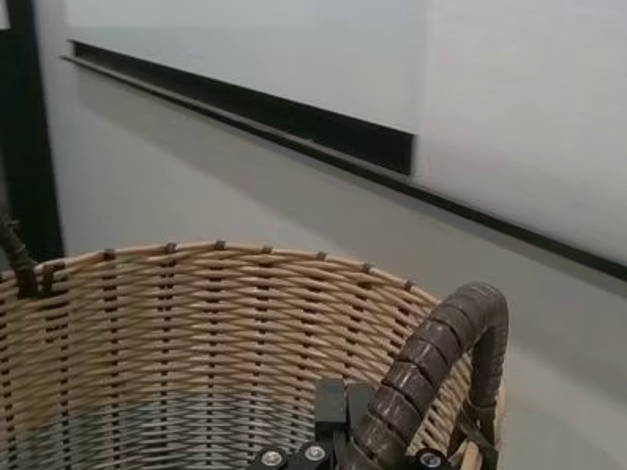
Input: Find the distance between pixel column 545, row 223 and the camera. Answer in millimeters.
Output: ~491 millimeters
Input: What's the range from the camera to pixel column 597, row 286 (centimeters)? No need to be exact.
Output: ~50 centimeters
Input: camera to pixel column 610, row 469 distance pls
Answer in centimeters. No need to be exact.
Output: ~54 centimeters
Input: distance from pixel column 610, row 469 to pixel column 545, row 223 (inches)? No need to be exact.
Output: ~9 inches
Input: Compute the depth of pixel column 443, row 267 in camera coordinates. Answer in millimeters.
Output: ~584 millimeters
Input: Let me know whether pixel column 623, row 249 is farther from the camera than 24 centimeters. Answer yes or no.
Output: Yes
